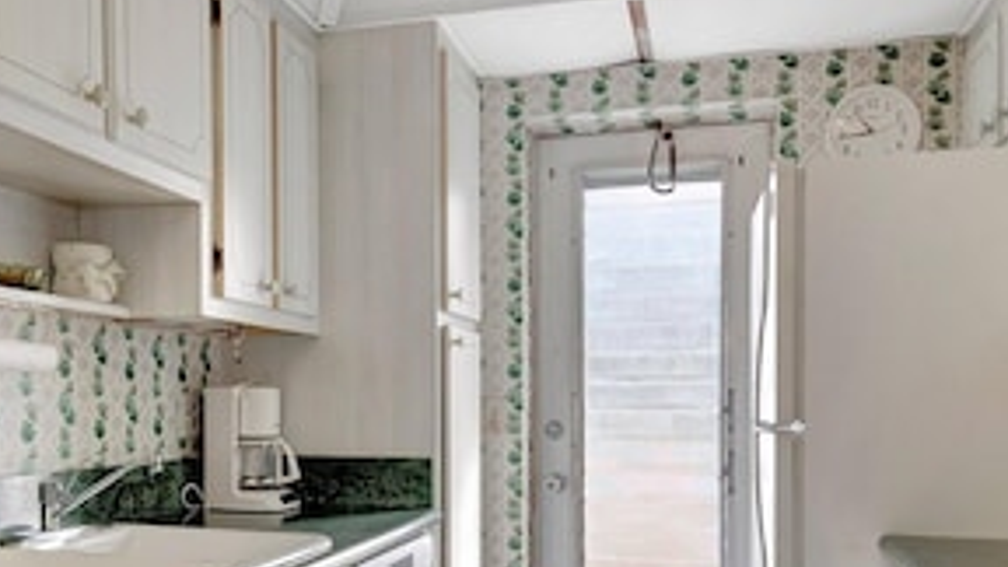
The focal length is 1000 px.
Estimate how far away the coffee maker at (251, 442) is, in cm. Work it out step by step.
Endpoints: (249, 384), (249, 516)
Actual size ≈ 35.1 cm
Apparent size = 516 − 384 = 132 px
Distance = focal length × actual size ÷ apparent size = 1000 × 35.1 ÷ 132 = 265.9 cm
